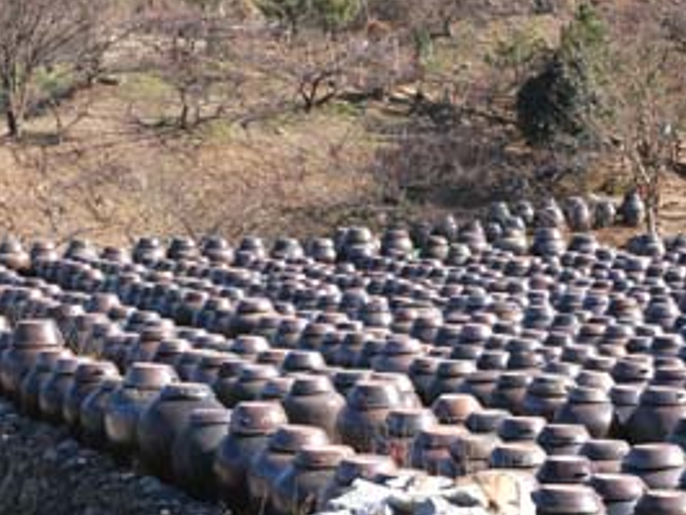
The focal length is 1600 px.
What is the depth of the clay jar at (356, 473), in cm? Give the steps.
Opposite edges: (318, 502), (397, 467)
Real size ≈ 41.4 cm
Size in the image = √((397 − 318)² + (502 − 467)²) = 86 px
Depth = focal length × real size ÷ size in the image = 1600 × 41.4 ÷ 86 = 770.2 cm
